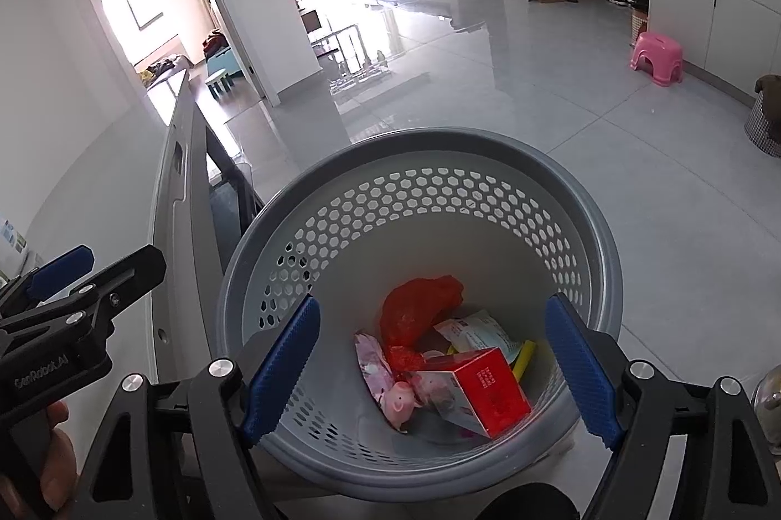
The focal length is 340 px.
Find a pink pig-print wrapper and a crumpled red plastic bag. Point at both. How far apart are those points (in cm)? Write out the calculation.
Pink pig-print wrapper: pixel (389, 385), depth ≈ 34.7 cm
Crumpled red plastic bag: pixel (422, 305), depth ≈ 38.5 cm
Offset across the image ≈ 9.4 cm
Depth offset = 38.5 - 34.7 = 3.8 cm
Distance = √(offset across the image² + depth offset²) = √(9.4² + 3.8²) = 10.1 cm
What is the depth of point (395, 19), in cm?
297.9
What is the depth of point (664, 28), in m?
1.48
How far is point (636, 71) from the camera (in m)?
1.62
